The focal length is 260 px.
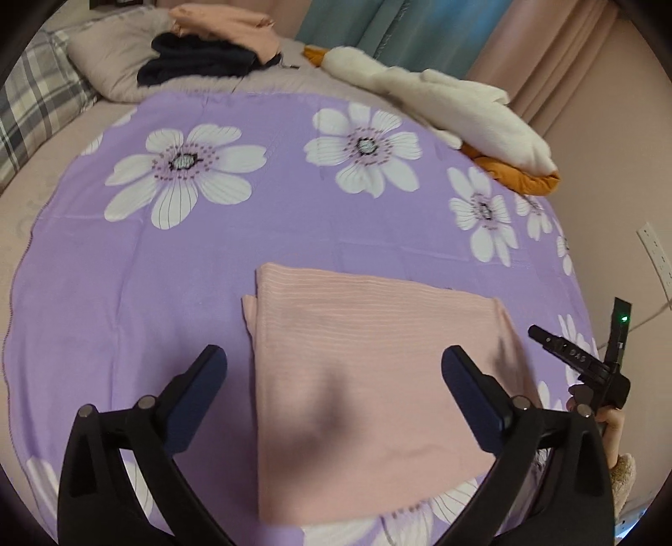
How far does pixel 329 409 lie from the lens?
0.646ft

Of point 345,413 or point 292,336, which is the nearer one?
point 345,413

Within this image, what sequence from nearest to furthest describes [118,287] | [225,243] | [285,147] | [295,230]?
[118,287]
[225,243]
[295,230]
[285,147]

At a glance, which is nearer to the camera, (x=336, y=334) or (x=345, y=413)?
(x=345, y=413)

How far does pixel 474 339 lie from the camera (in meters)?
0.298

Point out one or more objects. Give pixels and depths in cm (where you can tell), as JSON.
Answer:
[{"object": "purple floral sheet", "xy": [294, 235], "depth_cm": 29.7}, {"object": "bed", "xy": [51, 198]}]

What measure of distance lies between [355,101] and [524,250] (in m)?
0.524

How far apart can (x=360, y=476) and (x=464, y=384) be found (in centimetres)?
15.7

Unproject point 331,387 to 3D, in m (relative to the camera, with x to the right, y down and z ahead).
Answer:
(-0.005, 0.098, 0.210)

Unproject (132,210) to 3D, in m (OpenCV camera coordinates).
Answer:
(-0.240, -0.076, 0.225)

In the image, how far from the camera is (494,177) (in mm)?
563

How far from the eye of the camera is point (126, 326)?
168mm

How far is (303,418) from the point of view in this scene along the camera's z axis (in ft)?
0.604

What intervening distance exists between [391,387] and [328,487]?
112mm

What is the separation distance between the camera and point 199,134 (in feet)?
1.105

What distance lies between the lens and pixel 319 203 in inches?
13.55

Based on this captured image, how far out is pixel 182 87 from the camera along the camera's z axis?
346 millimetres

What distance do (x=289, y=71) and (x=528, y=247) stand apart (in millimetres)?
731
